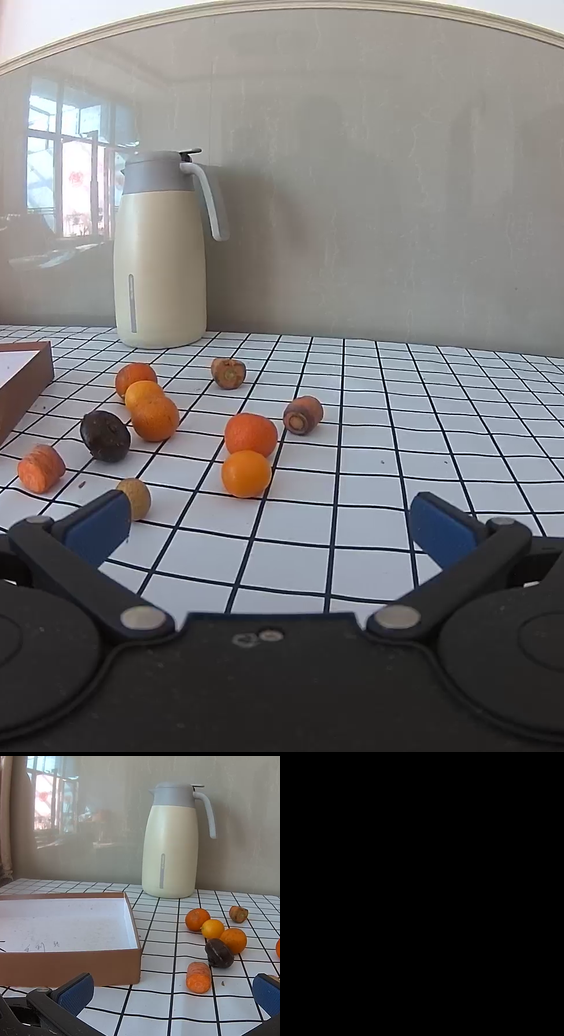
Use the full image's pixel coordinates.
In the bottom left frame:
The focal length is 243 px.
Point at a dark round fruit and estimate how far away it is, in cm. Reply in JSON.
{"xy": [218, 949], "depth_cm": 29.7}
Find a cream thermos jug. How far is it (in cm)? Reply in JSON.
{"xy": [171, 842], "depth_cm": 51.8}
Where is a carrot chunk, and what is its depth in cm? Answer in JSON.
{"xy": [198, 977], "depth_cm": 25.5}
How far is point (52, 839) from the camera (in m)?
0.662
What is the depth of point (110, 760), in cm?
57.4
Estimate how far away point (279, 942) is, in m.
0.334
